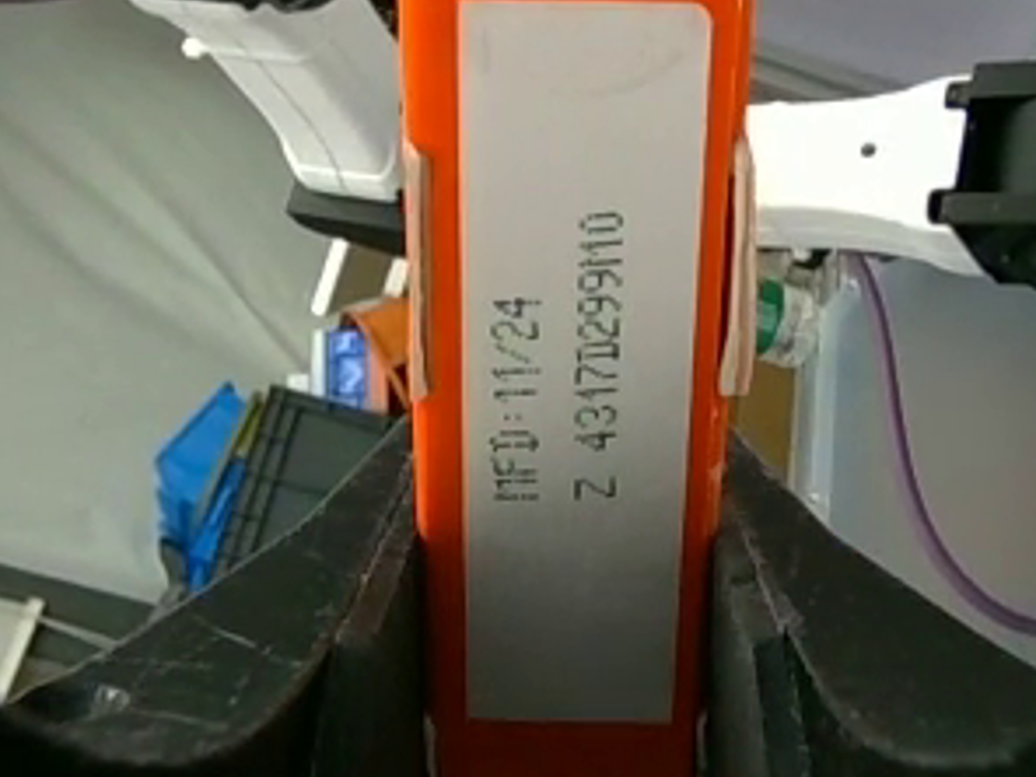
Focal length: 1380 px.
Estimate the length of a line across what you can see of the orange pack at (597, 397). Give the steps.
Actual span: about 2.3 cm
Edge pixels: (414, 397), (729, 397)
Apparent span = 729 - 414 = 315 px
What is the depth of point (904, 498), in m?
0.86
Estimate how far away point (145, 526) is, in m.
2.63
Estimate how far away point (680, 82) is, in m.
0.09
